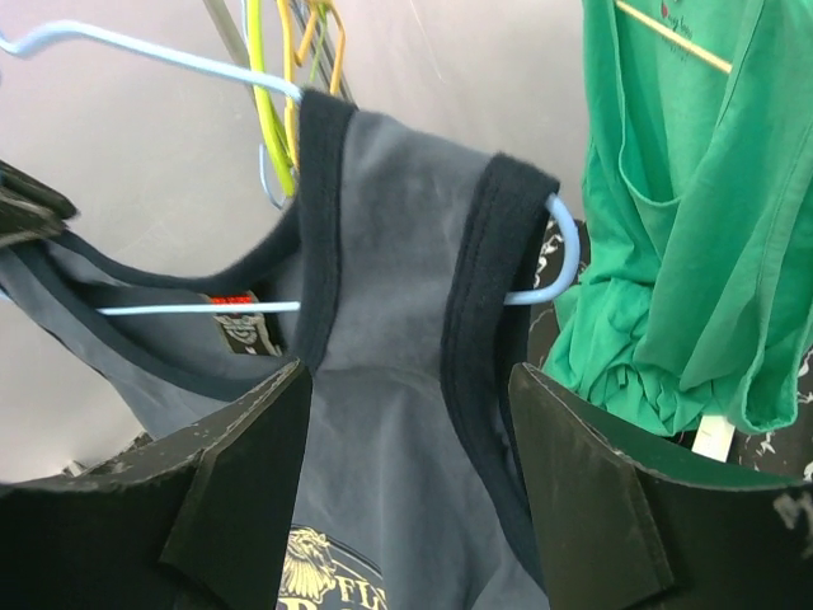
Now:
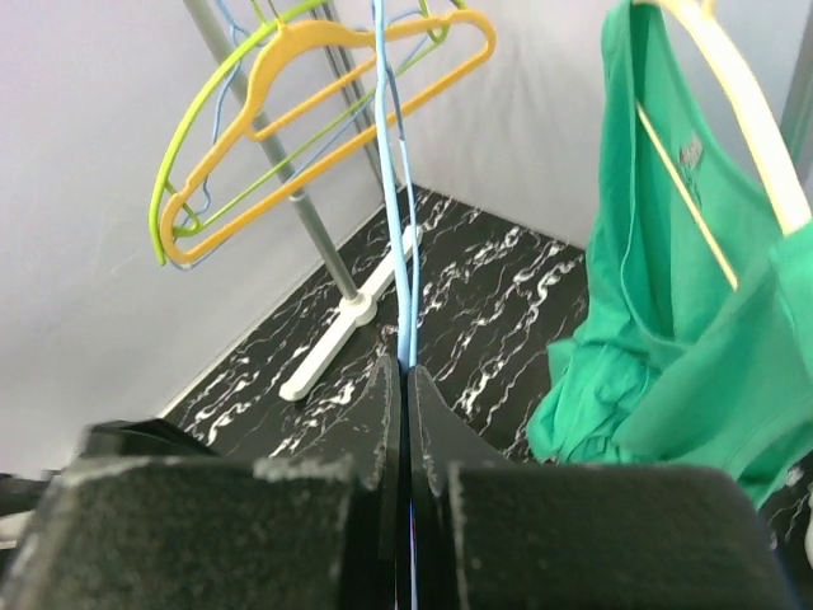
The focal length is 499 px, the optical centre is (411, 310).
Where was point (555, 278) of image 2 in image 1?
[553, 247]
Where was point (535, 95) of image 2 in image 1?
[514, 59]
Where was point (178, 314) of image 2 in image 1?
hidden
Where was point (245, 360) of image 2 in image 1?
hidden
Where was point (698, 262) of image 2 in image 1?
[696, 105]
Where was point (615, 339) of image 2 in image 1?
[622, 270]
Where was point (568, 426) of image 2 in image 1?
[584, 362]
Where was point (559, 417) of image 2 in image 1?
[574, 355]
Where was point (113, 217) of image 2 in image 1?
[108, 207]
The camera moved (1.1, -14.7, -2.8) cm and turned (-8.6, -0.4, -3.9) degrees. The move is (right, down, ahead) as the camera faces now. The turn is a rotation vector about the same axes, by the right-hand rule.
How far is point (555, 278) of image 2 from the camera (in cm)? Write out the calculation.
Same point in image 1: (553, 247)
Lens distortion: small
Without the rotation = (553, 247) rotated by (8.6, 0.4, 3.9) degrees = (568, 179)
Parallax in y = 179 - 278 = -99 px
Pixels from centre = 179 - 310 = -131 px
Depth = (focal length * move down - pixels from centre * move ahead) / parallax = (499 * (-14.7) - (-131) * (-2.8)) / (-99) = (-7335.3 - 366.8) / (-99) = -7702.1 / (-99) = 77.8 cm
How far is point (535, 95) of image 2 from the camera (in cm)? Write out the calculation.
Same point in image 1: (514, 59)
Lens distortion: small
Without the rotation = (514, 59) rotated by (8.6, 0.4, 3.9) degrees = (549, -35)
Parallax in y = -35 - 95 = -130 px
Pixels from centre = -35 - 310 = -345 px
Depth = (focal length * move down - pixels from centre * move ahead) / parallax = (499 * (-14.7) - (-345) * (-2.8)) / (-130) = (-7335.3 - 966) / (-130) = -8301.3 / (-130) = 63.9 cm
